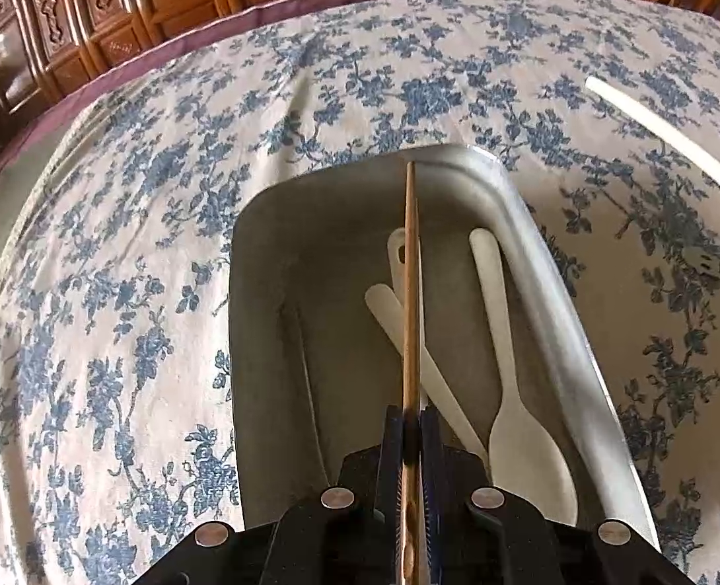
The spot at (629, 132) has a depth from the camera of 9.3 inches.
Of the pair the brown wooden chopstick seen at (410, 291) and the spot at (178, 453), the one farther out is the spot at (178, 453).
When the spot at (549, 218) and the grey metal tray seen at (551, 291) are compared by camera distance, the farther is the spot at (549, 218).
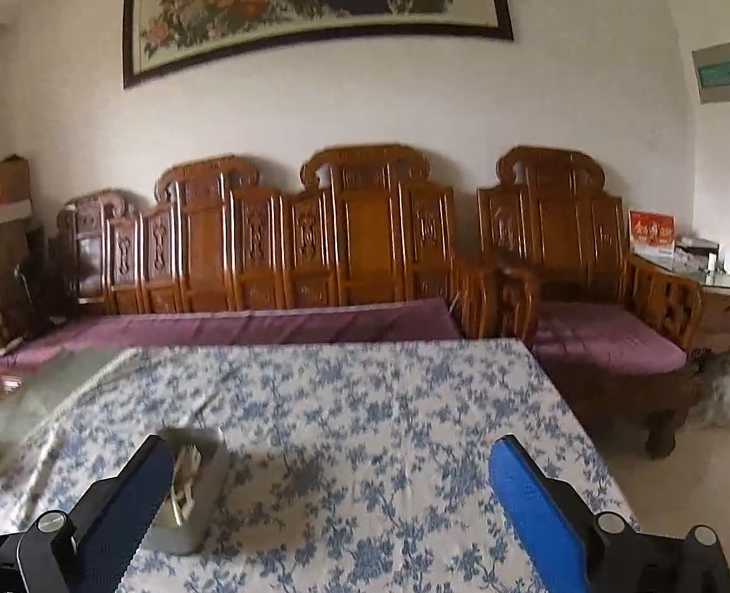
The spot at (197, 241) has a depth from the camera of 62.6 inches.
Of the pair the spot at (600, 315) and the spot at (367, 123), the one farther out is the spot at (367, 123).
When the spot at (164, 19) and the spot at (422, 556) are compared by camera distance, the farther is the spot at (164, 19).
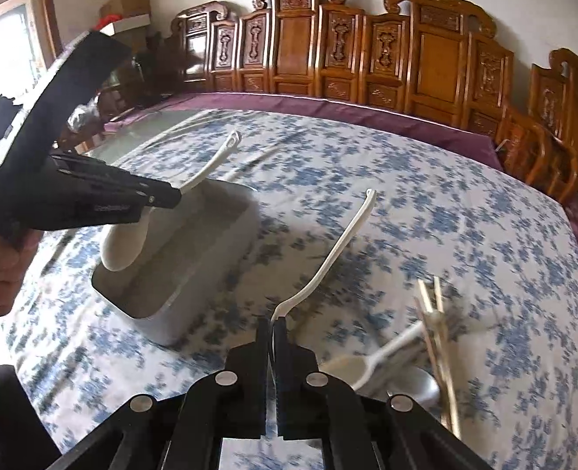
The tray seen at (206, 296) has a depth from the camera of 10.4 inches.
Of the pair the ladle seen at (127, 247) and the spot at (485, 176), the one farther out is the spot at (485, 176).
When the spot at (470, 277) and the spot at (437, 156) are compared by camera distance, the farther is the spot at (437, 156).
